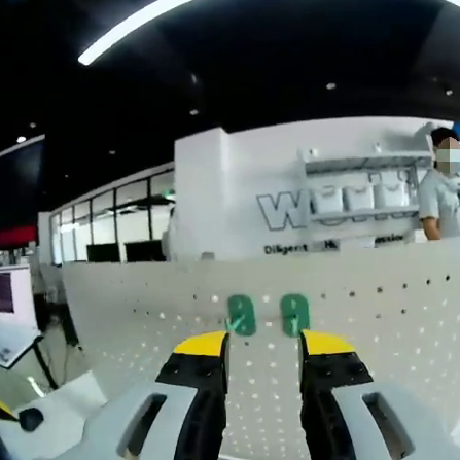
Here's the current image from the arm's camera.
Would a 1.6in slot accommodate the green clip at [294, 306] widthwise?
yes
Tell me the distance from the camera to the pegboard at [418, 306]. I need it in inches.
about 6.3in
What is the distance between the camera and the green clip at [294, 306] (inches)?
about 7.4in
